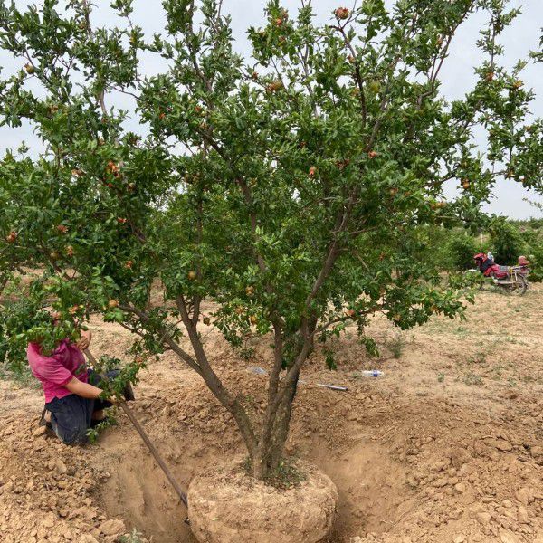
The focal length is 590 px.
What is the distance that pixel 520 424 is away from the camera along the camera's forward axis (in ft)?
19.8

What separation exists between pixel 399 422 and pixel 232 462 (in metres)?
1.83

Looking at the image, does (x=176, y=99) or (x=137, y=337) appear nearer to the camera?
(x=176, y=99)

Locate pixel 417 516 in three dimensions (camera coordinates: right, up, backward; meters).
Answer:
(1.17, -1.95, -4.73)

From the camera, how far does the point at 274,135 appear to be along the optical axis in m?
4.20

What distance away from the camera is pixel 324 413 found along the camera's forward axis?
21.7 feet

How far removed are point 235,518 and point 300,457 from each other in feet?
5.38

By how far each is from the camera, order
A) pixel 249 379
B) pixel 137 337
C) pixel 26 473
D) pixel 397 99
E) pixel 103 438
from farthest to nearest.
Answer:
pixel 137 337 > pixel 249 379 > pixel 103 438 > pixel 26 473 > pixel 397 99

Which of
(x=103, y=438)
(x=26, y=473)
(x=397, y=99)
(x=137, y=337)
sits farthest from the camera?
(x=137, y=337)

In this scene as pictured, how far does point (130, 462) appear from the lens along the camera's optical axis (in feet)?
18.6

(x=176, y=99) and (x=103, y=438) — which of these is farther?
(x=103, y=438)

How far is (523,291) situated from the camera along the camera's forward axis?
51.0ft

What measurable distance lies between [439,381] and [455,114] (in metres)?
3.90

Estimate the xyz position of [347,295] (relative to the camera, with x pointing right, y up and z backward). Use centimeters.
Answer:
(62, -20, -485)

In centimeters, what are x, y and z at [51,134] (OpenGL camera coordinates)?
(-138, 86, -371)

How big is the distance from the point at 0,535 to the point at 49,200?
2405 millimetres

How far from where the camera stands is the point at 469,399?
6.81m

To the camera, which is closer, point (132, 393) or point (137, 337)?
point (132, 393)

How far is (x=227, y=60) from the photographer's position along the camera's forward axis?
4.66 m

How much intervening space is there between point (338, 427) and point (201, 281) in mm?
2752

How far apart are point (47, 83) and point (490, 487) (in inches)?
187

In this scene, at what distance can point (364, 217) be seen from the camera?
4.26 meters

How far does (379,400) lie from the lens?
6.74 meters
